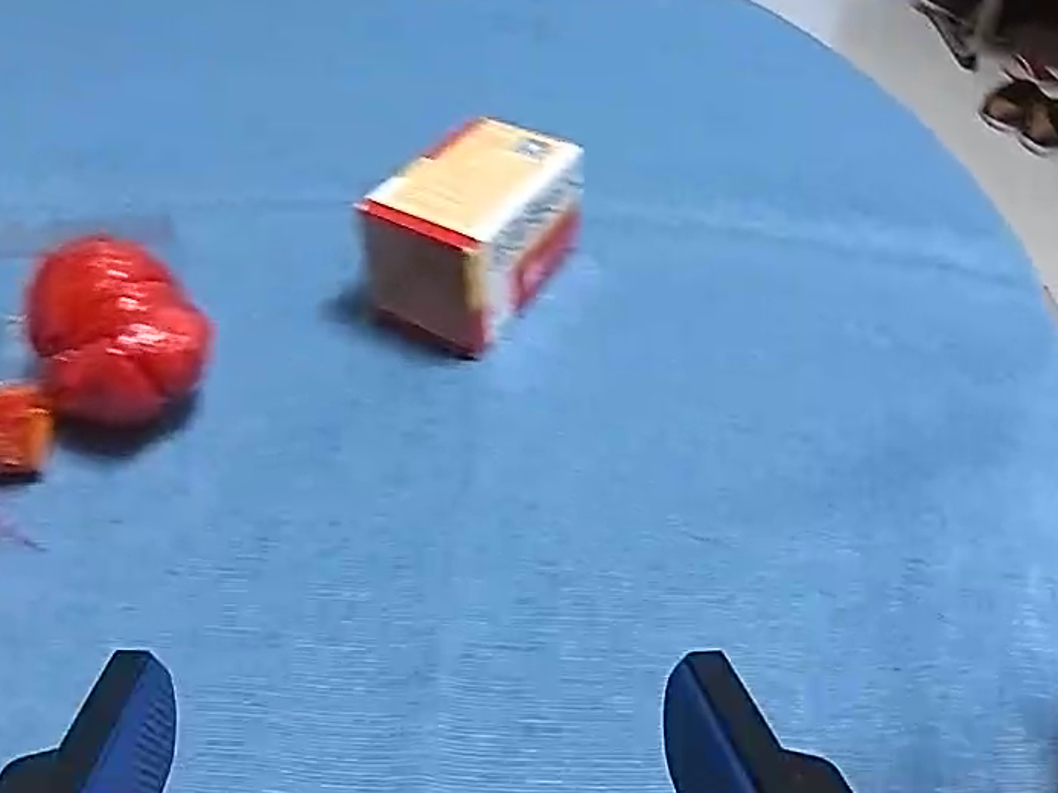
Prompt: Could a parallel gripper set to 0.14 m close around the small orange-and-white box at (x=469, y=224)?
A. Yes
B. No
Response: A. Yes

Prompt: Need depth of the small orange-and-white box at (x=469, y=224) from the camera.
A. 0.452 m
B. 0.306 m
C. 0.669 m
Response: B. 0.306 m

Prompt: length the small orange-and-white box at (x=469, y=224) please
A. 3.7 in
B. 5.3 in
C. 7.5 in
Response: A. 3.7 in

